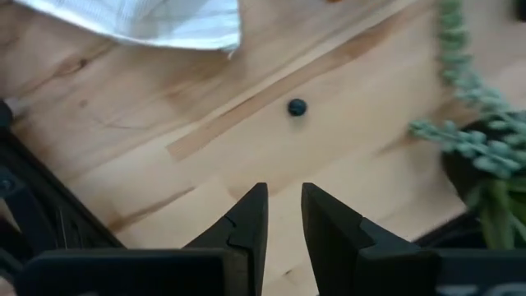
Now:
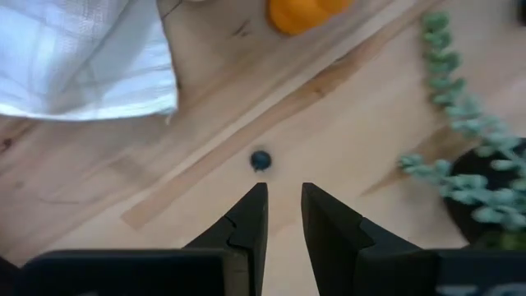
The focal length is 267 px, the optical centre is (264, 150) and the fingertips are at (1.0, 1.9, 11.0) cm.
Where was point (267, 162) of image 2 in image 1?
[302, 109]
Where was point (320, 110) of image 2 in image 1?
[351, 70]
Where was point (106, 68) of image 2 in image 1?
[181, 7]
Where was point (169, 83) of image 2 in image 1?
[235, 25]
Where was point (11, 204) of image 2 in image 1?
[72, 122]
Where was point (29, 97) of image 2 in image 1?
[116, 19]
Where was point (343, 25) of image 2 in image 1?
out of view
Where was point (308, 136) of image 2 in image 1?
[338, 92]
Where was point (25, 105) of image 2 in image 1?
[111, 27]
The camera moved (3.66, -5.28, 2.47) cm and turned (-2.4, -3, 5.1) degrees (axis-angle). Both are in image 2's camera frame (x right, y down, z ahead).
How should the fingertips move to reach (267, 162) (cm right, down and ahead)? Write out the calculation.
Same point in image 1: (302, 109)
Lens distortion: small
Without the rotation = (302, 109) rotated by (2.4, 3, -5.1) degrees = (312, 93)
Parallax in y = 93 - 162 = -69 px
Pixels from centre = 93 - 150 = -57 px
Depth = (focal length * move down - pixels from centre * move ahead) / parallax = (267 * (-5.28) - (-57) * 2.47) / (-69) = (-1409.76 - (-140.79)) / (-69) = -1268.97 / (-69) = 18.4 cm
Right of the camera = (x - centre x) * depth / focal length = (267 - 264) * 18.4 / 267 = 0.2 cm
Down from the camera = (y - centre y) * depth / focal length = (162 - 150) * 18.4 / 267 = 0.8 cm
From the fingertips = (right, down, depth) - fingertips = (0.2, 0.8, 18.4) - (1.0, 1.9, 11.0) = (-0.8, -1.1, 7.4) cm
Between the fingers? no
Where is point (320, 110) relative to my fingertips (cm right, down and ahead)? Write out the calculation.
Same point in image 1: (351, 70)
Lens distortion: small
Without the rotation = (351, 70) rotated by (2.4, 3, -5.1) degrees = (360, 48)
Parallax in y = 48 - 110 = -62 px
Pixels from centre = 48 - 150 = -102 px
Depth = (focal length * move down - pixels from centre * move ahead) / parallax = (267 * (-5.28) - (-102) * 2.47) / (-62) = (-1409.76 - (-251.94)) / (-62) = -1157.82 / (-62) = 18.7 cm
Right of the camera = (x - centre x) * depth / focal length = (320 - 264) * 18.7 / 267 = 3.9 cm
Down from the camera = (y - centre y) * depth / focal length = (110 - 150) * 18.7 / 267 = -2.8 cm
From the fingertips = (right, down, depth) - fingertips = (3.9, -2.8, 18.7) - (1.0, 1.9, 11.0) = (2.9, -4.7, 7.7) cm
Between the fingers? no
